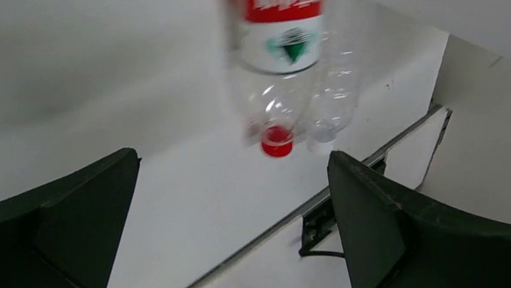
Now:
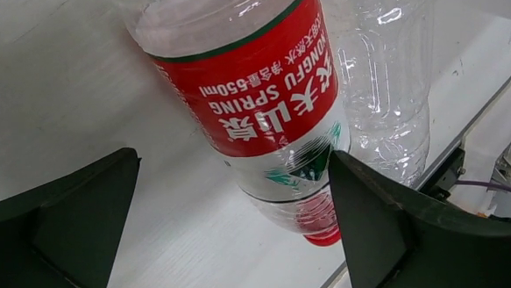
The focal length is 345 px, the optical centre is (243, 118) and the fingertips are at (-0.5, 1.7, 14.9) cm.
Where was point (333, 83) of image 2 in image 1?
[319, 5]
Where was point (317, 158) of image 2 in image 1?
[295, 45]
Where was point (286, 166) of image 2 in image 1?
[277, 39]
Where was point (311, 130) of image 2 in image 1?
[299, 20]
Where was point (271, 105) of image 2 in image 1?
out of view
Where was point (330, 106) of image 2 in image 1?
[313, 15]
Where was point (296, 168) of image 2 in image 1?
[282, 44]
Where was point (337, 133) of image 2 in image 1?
[311, 39]
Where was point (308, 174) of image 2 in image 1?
[287, 54]
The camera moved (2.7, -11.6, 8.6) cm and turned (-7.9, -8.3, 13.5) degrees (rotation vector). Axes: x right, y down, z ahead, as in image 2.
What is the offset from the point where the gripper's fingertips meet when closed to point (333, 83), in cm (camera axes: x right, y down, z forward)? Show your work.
Match in image 1: (319, 5)
Lens distortion: small
With the camera's turn undone = (319, 5) rotated by (7.9, 8.3, -13.5) degrees = (342, -79)
Disparity in y = -79 - 83 = -162 px
Pixels from centre = -79 - 118 = -197 px
Depth = (focal length · move down - pixels from centre · move ahead) / disparity = (345 · (-11.6) - (-197) · 8.6) / (-162) = (-4002 - (-1694.2)) / (-162) = -2307.8 / (-162) = 14.2 cm
Right of the camera = (x - centre x) · depth / focal length = (333 - 243) · 14.2 / 345 = 3.7 cm
Down from the camera = (y - centre y) · depth / focal length = (83 - 118) · 14.2 / 345 = -1.4 cm
From the fingertips = (right, down, depth) - fingertips = (3.7, -1.4, 14.2) - (-0.5, 1.7, 14.9) = (4.2, -3.1, -0.7) cm
Is that point where the fingertips would close? no
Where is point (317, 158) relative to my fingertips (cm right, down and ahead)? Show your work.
Match in image 1: (295, 45)
Lens distortion: small
With the camera's turn undone = (295, 45) rotated by (7.9, 8.3, -13.5) degrees = (325, -26)
Disparity in y = -26 - 158 = -184 px
Pixels from centre = -26 - 118 = -144 px
Depth = (focal length · move down - pixels from centre · move ahead) / disparity = (345 · (-11.6) - (-144) · 8.6) / (-184) = (-4002 - (-1238.4)) / (-184) = -2763.6 / (-184) = 15.0 cm
Right of the camera = (x - centre x) · depth / focal length = (317 - 243) · 15.0 / 345 = 3.2 cm
Down from the camera = (y - centre y) · depth / focal length = (158 - 118) · 15.0 / 345 = 1.7 cm
From the fingertips = (right, down, depth) - fingertips = (3.2, 1.7, 15.0) - (-0.5, 1.7, 14.9) = (3.7, 0.0, 0.1) cm
Is that point where the fingertips would close? maybe
